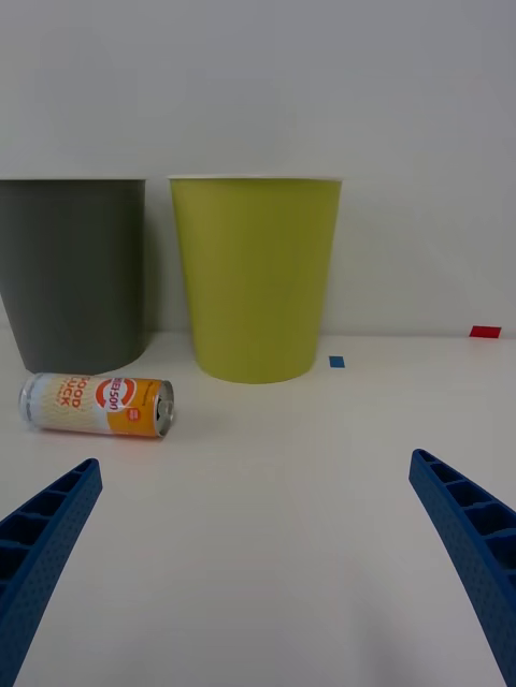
Q: Tell me how far into the scene the light green bin near (259,274) sits, measured from the camera.
A: 0.45 metres
Q: Tell me how far into the scene point (444,442) sits, measured from the camera.
A: 0.39 metres
Q: Tell me how far into the scene the can near (96,405) sits, measured from the camera.
A: 0.37 metres
Q: Tell me how far into the scene point (79,612) sits, measured from the camera.
A: 0.23 metres
Q: Tell me how far into the scene the gray bin near (75,269) sits, measured from the camera.
A: 0.46 metres
